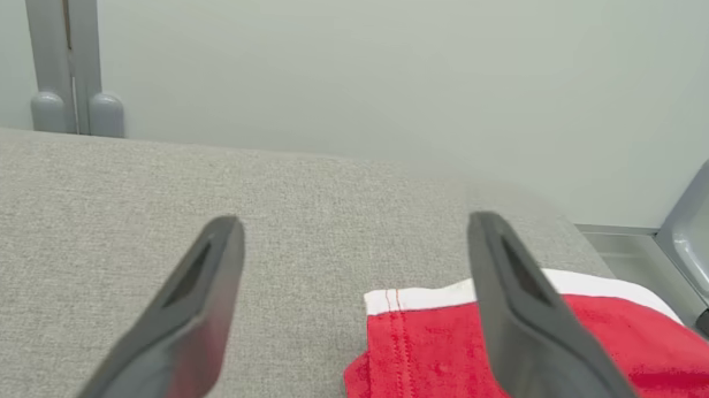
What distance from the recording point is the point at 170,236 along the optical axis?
0.34 meters

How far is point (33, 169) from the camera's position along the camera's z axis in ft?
1.22

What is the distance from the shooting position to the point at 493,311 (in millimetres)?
92

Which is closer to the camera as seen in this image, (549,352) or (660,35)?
(549,352)

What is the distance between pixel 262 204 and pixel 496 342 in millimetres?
314

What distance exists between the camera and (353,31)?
69.1 centimetres

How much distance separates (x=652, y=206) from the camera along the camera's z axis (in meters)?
0.94

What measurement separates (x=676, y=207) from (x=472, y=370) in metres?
0.86

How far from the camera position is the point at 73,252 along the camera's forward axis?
1.024 ft

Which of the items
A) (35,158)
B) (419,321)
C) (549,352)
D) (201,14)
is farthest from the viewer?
(201,14)

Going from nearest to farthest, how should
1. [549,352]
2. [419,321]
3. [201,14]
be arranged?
[549,352]
[419,321]
[201,14]

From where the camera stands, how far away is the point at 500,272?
9.4 centimetres

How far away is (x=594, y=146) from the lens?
33.44 inches

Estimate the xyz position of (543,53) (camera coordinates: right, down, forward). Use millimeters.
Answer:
(249, -191, 746)

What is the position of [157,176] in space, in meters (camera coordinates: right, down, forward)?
(-0.138, -0.016, 0.396)

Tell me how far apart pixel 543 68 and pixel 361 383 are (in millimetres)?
614

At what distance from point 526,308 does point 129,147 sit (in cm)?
39.8

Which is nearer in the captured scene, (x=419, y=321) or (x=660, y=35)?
(x=419, y=321)

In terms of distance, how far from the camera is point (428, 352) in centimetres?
25.5

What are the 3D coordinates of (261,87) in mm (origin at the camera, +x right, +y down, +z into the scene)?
(-116, -141, 716)

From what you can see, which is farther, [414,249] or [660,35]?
[660,35]

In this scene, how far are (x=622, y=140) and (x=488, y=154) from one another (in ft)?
0.67

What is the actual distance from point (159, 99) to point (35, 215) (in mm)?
400
